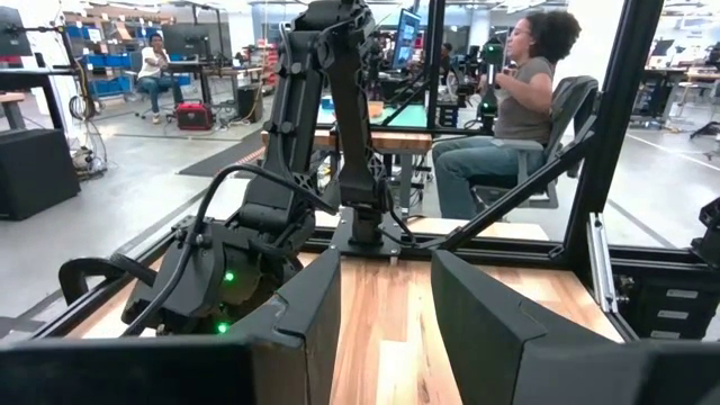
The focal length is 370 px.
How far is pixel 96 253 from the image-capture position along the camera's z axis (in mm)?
2200

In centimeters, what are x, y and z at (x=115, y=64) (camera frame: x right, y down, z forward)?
(-319.2, -181.7, 465.5)

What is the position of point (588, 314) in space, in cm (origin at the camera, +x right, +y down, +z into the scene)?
(32.4, 15.6, 51.6)

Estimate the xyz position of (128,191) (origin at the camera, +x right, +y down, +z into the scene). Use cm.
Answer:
(-201.5, -11.7, 311.8)

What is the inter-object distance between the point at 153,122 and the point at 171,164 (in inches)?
79.45

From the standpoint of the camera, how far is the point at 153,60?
16.021ft

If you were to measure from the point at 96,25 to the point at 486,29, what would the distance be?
4.79m

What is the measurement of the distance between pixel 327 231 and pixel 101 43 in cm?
536.3

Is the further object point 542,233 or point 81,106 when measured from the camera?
point 81,106

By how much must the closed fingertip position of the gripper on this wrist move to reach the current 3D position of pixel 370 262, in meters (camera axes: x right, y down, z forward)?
(0.004, 0.081, 0.527)

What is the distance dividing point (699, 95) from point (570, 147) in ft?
20.20

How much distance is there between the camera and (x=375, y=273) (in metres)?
0.60

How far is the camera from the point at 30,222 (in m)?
2.56

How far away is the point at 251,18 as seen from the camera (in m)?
4.95

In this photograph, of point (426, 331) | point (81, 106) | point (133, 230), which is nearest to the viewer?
point (426, 331)

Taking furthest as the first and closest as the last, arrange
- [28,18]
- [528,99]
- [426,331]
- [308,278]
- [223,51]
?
[223,51] > [28,18] > [528,99] > [426,331] > [308,278]

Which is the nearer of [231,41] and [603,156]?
[603,156]

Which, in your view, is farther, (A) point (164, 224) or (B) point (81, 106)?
(B) point (81, 106)

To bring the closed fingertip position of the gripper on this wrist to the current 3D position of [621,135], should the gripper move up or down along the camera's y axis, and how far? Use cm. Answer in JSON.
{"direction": "up", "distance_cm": 12.0}

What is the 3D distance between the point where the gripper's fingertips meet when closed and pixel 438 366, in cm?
37.2

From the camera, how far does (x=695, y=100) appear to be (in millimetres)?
4870

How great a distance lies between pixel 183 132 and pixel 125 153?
1.03m

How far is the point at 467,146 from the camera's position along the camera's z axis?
179.8 cm

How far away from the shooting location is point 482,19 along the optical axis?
14.429 feet

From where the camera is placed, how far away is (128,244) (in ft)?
7.57

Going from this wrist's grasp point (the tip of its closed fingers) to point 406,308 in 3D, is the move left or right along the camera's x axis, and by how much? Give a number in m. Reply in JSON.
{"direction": "right", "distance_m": 0.054}

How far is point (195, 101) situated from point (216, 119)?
1.201ft
